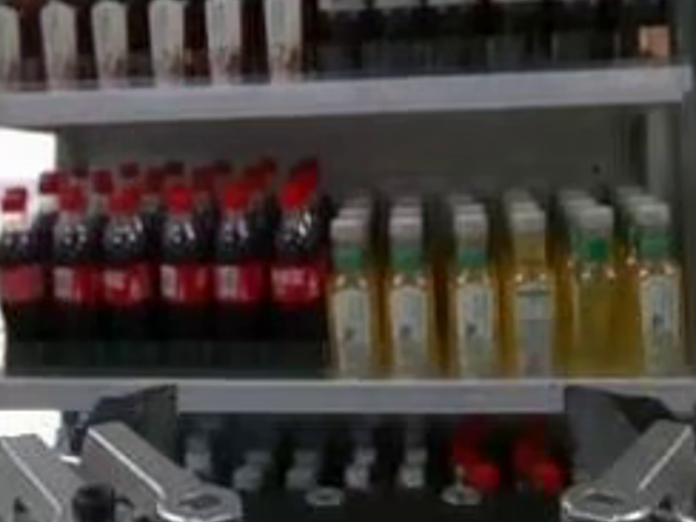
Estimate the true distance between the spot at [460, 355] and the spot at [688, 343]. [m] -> About 0.268 m, straight-line.
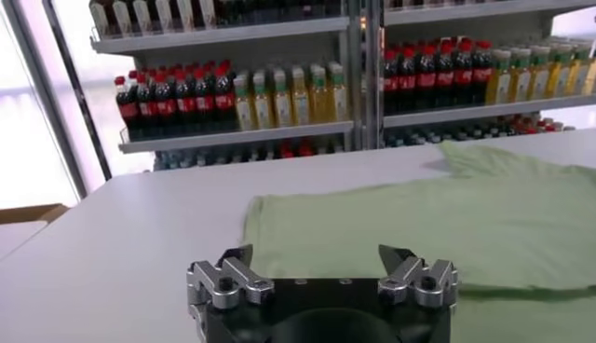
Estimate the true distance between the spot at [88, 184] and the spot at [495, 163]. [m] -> About 2.228 m, straight-line.
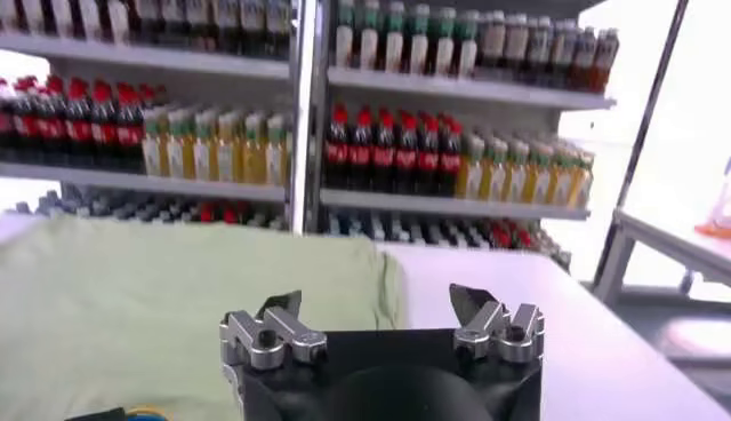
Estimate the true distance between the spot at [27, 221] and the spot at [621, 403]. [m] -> About 0.643 m, straight-line.
